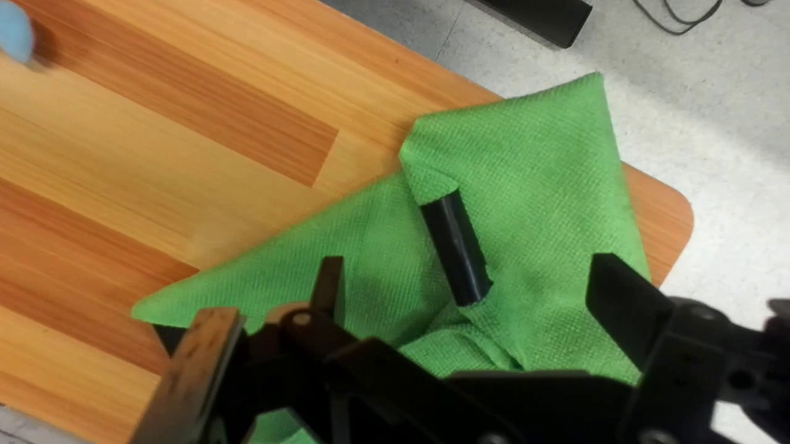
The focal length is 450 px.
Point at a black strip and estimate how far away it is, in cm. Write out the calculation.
Pixel: (455, 246)
Edge pixels: (439, 198), (478, 301)
Span in pixels = √((478 − 439)² + (301 − 198)²) = 110 px
Real span ≈ 5.1 cm
Distance from the camera = focal length × real span / span in pixels = 450 × 5.1 / 110 = 20.9 cm
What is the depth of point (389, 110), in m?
0.210
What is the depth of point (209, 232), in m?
0.222
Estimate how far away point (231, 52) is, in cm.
20.6
